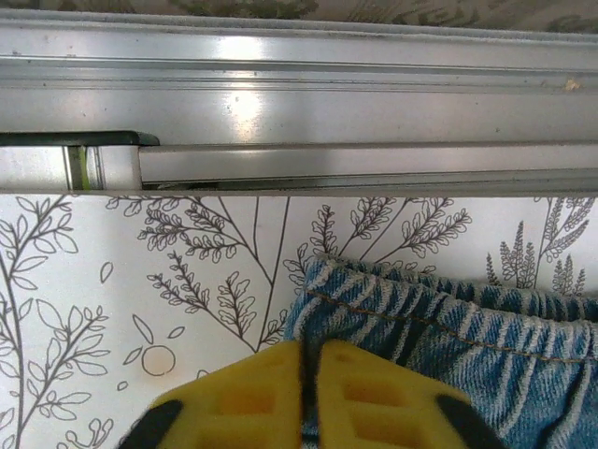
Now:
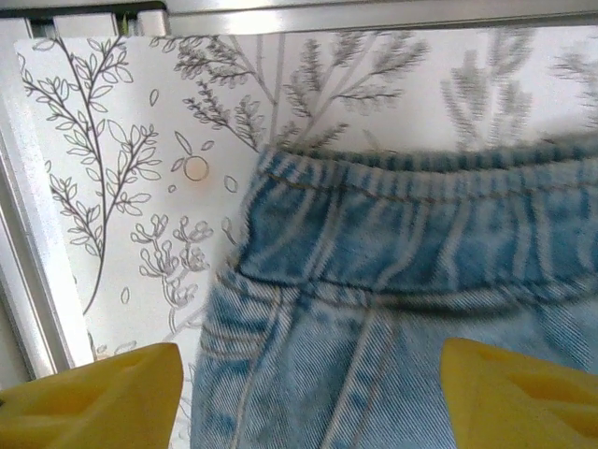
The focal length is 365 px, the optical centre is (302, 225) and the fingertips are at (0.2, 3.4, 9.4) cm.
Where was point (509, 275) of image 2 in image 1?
out of view
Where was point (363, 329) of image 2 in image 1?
out of view
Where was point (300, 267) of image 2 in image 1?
out of view
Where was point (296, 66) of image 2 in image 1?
[303, 238]
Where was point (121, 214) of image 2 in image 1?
[46, 419]
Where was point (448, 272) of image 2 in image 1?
out of view
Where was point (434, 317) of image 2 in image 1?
out of view
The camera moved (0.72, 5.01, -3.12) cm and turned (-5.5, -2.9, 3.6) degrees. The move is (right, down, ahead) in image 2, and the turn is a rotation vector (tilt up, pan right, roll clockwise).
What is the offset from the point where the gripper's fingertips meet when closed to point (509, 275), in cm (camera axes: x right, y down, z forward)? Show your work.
Match in image 1: out of view, so can't triangulate
Depth ≈ 13.4 cm
Right of the camera = (x − centre x) × depth / focal length = (509 − 302) × 13.4 / 365 = 7.6 cm
Down from the camera = (y − centre y) × depth / focal length = (275 − 225) × 13.4 / 365 = 1.8 cm
Offset = (right, down, depth) − fingertips = (7.6, 1.8, 13.4) − (0.2, 3.4, 9.4) = (7.4, -1.6, 4.0) cm
Would the fingertips close on that exact spot? no
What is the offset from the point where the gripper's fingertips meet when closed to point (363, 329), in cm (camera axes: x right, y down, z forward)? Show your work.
Match in image 1: out of view, so can't triangulate
Depth ≈ 13.4 cm
Right of the camera = (x − centre x) × depth / focal length = (363 − 302) × 13.4 / 365 = 2.2 cm
Down from the camera = (y − centre y) × depth / focal length = (329 − 225) × 13.4 / 365 = 3.8 cm
Offset = (right, down, depth) − fingertips = (2.2, 3.8, 13.4) − (0.2, 3.4, 9.4) = (2.0, 0.4, 4.0) cm
Would the fingertips close on that exact spot? no
